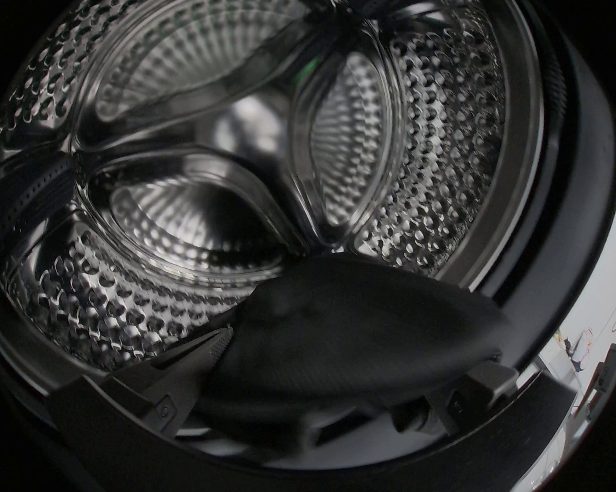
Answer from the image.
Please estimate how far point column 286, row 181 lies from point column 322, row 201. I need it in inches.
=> 2.7
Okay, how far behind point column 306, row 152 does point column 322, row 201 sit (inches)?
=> 2.5
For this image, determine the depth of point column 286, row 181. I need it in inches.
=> 8.2
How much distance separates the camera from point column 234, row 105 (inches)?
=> 5.2
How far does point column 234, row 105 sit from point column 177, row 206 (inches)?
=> 5.5
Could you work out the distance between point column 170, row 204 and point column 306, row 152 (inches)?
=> 7.2
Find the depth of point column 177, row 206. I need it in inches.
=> 6.9
